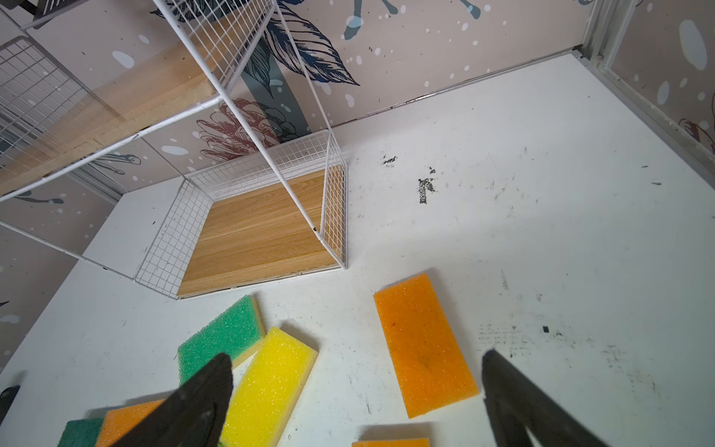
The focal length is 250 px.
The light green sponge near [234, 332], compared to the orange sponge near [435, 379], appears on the left side in the image.
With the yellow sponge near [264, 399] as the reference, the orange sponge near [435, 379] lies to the right in the picture.
